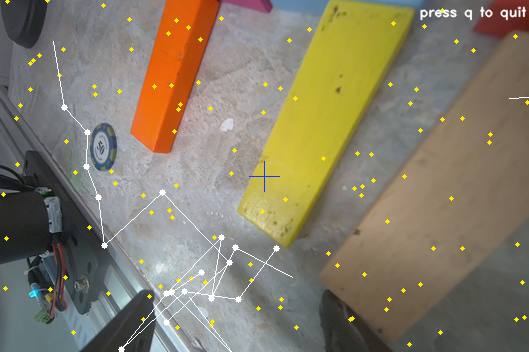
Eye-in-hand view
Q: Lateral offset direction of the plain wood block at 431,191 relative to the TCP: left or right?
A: right
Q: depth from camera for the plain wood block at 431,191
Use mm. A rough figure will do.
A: 67
